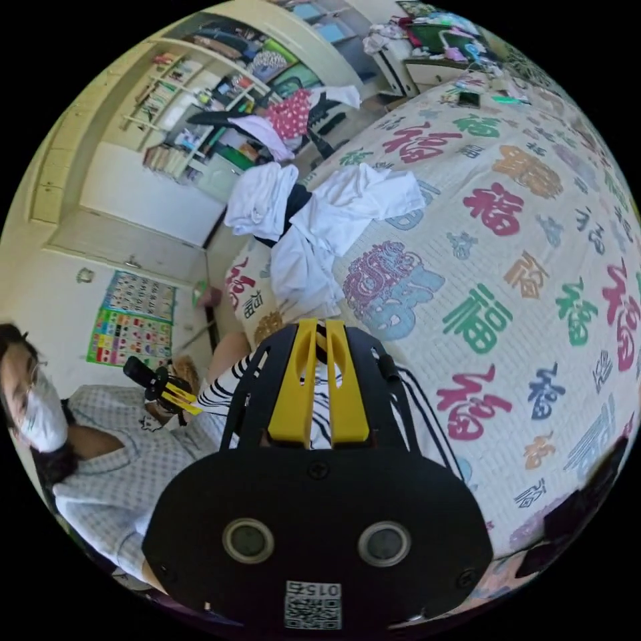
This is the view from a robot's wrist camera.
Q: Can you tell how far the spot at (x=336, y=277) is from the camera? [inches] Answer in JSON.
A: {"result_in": 15.1}
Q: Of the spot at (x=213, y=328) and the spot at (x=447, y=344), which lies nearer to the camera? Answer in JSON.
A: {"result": "spot at (x=447, y=344)"}
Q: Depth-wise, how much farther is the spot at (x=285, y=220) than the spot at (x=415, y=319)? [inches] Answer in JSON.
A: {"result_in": 4.0}
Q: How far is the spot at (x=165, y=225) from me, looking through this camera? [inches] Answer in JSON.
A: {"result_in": 65.5}
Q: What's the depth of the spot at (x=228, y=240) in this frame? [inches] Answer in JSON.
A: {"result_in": 75.6}
